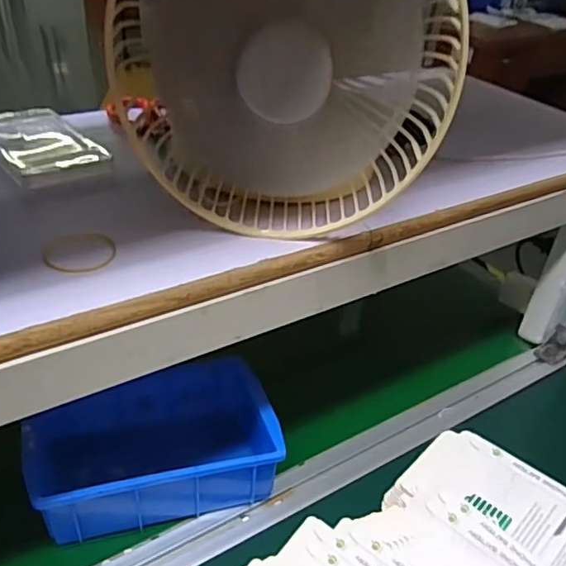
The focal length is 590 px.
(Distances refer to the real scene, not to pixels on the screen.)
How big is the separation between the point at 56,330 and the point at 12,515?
266mm

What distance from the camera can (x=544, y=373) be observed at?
2.243ft

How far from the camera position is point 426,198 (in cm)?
48.1

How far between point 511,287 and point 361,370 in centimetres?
21.7

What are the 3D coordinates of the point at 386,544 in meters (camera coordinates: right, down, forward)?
(0.077, 0.198, 0.412)

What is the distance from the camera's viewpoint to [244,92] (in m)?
0.37

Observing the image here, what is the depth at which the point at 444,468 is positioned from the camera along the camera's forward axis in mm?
461

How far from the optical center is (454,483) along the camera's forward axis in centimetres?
44.9

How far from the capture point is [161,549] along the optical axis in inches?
17.11

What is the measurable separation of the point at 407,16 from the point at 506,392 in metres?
0.46

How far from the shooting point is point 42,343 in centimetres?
30.4

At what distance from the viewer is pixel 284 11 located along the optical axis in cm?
37.6

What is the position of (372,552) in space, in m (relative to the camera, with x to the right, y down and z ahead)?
(0.066, 0.203, 0.408)

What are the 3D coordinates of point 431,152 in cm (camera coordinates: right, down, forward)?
(8.9, -7.3, 37.9)

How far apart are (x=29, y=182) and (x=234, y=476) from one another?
26.8 cm

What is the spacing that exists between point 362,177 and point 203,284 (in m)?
0.14

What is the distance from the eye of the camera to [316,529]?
1.404 ft
